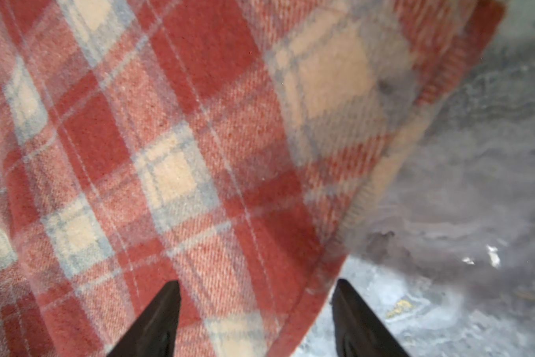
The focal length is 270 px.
### Please find the distance between the plaid cloth seen at 150,92 and the gripper's fingertips. Reply in plain English.
approx 9.4 cm

